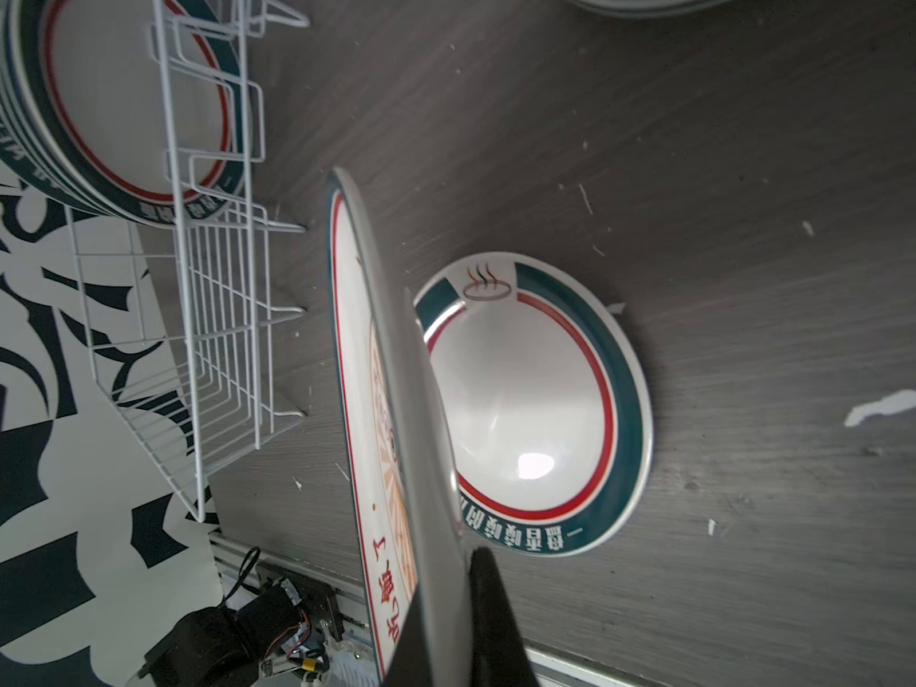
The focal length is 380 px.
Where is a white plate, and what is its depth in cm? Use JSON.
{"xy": [541, 380], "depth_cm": 21.6}
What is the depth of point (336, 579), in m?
0.447
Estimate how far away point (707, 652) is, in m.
0.207
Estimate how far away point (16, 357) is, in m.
0.565
